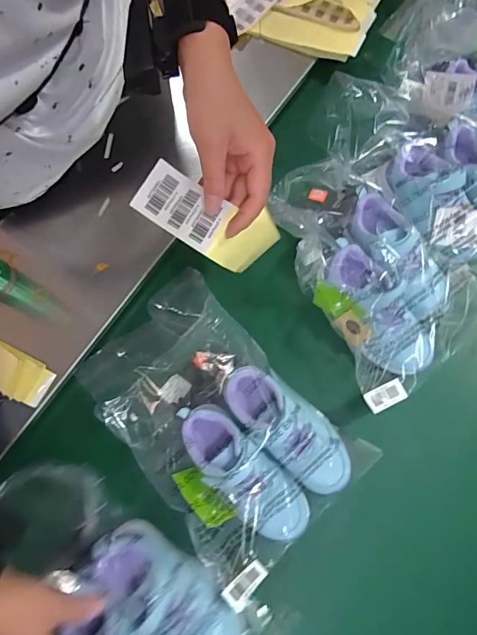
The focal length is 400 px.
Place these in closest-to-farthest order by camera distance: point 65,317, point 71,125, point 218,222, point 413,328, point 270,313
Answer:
point 218,222 < point 71,125 < point 413,328 < point 270,313 < point 65,317

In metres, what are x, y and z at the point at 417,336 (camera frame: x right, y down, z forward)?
(0.221, 0.023, 0.507)

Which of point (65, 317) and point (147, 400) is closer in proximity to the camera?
point (147, 400)

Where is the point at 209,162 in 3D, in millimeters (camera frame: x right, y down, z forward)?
(-25, -132, 341)

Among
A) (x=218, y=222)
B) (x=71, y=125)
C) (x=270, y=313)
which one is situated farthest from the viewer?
(x=270, y=313)

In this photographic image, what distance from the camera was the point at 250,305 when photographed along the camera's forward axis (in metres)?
0.580

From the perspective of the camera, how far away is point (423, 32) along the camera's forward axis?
0.612 meters

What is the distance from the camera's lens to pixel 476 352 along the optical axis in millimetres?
555

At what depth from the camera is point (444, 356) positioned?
1.705 ft

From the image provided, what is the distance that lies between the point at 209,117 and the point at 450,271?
390mm

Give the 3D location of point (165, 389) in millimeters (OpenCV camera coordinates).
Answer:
(-100, 98, 546)

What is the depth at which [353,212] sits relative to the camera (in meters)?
0.547

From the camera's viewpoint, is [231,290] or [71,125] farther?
[231,290]

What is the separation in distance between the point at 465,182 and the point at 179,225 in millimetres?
407

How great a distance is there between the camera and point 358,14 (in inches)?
25.17

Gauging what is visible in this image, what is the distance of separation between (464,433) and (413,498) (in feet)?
0.353

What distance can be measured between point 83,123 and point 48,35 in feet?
0.540

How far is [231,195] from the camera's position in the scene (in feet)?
1.182

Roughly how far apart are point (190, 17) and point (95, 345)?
0.403 meters

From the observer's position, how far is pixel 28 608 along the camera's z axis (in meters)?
0.379

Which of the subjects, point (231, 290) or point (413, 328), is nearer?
point (413, 328)

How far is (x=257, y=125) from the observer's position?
0.327 meters

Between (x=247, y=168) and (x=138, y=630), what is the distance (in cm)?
46.2
